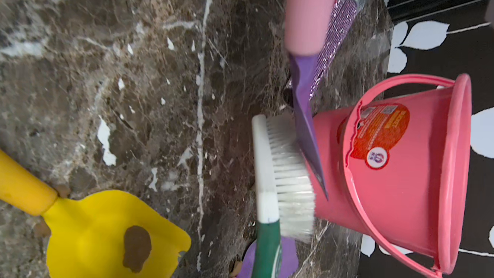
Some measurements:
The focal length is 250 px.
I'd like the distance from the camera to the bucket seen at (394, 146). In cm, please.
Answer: Roughly 26.2 centimeters
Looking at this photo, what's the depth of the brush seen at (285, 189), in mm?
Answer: Roughly 121 millimeters
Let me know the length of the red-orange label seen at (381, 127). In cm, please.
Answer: Roughly 7.2 centimeters
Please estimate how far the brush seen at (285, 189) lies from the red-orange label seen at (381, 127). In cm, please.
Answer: Roughly 21.0 centimeters
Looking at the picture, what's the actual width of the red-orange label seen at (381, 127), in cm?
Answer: Roughly 4.9 centimeters
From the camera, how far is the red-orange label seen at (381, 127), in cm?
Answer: Roughly 27.9 centimeters
